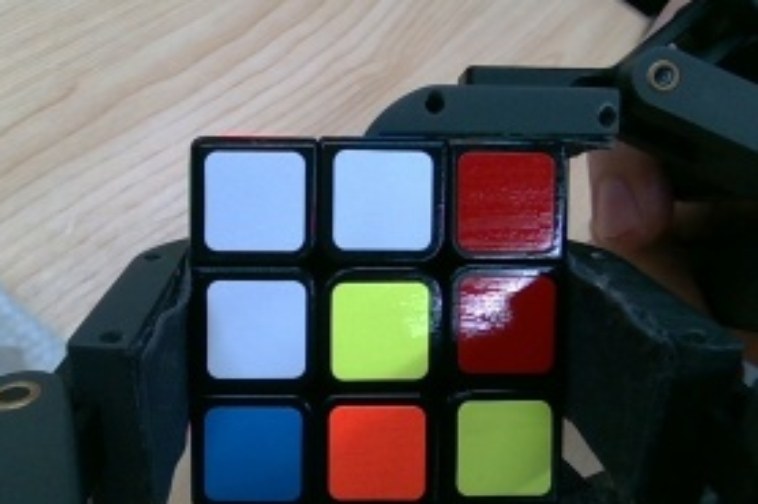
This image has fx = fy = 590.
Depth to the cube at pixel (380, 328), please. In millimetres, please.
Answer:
The depth is 89 millimetres.
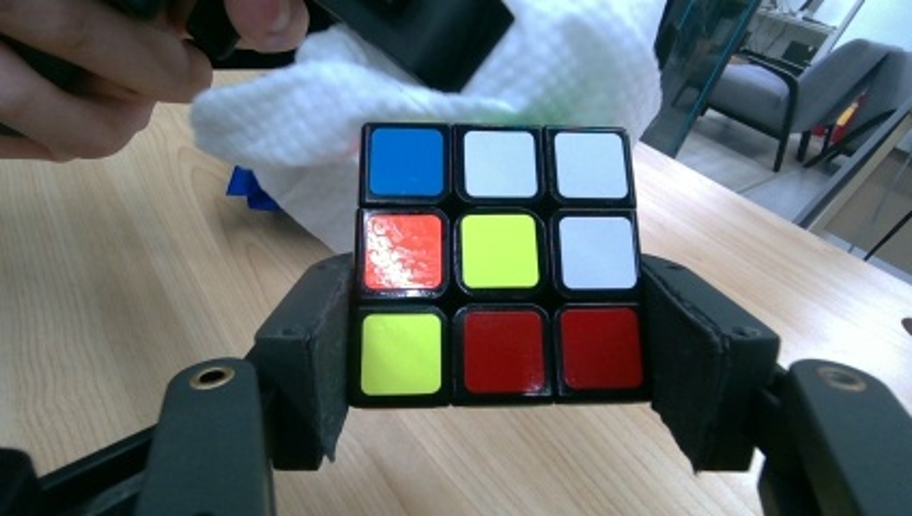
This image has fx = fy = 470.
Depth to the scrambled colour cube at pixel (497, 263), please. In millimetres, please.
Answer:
The depth is 90 millimetres.
